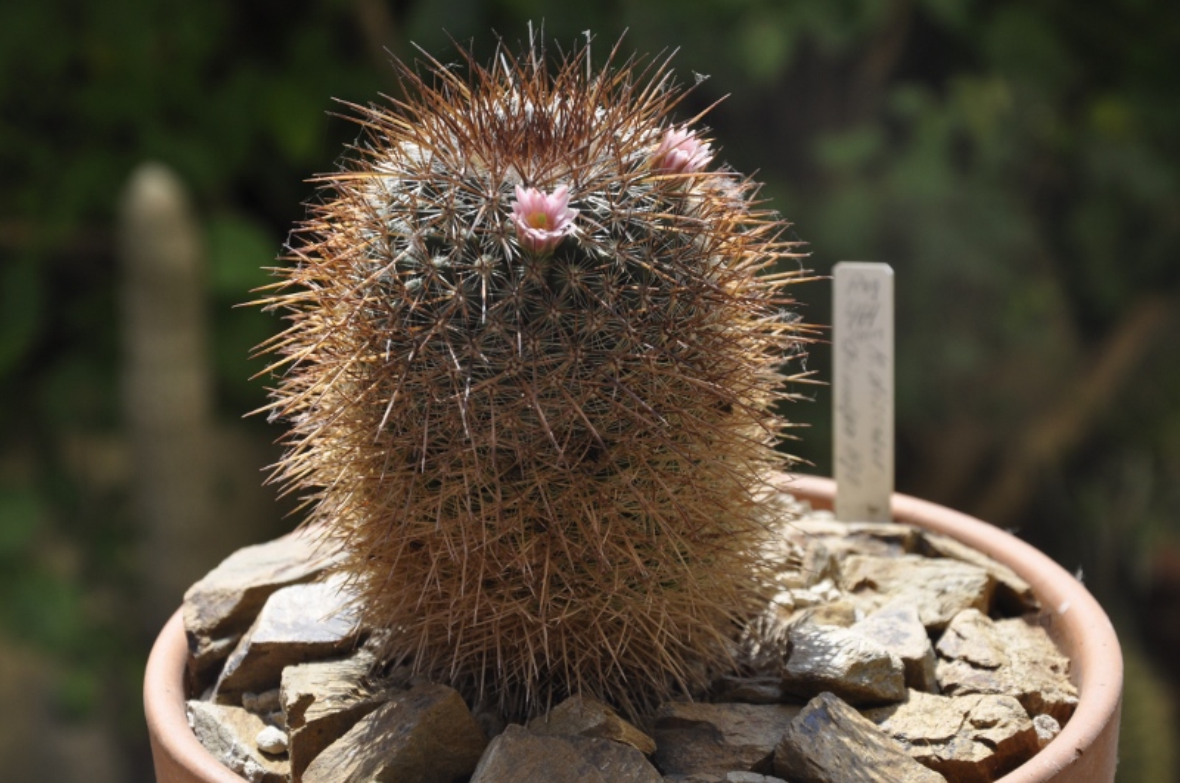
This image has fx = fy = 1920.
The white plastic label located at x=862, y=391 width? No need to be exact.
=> about 12 mm
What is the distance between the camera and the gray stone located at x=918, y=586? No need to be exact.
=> about 372 mm
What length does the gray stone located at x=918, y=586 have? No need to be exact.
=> about 30 mm
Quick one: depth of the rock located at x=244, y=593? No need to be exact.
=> about 366 mm
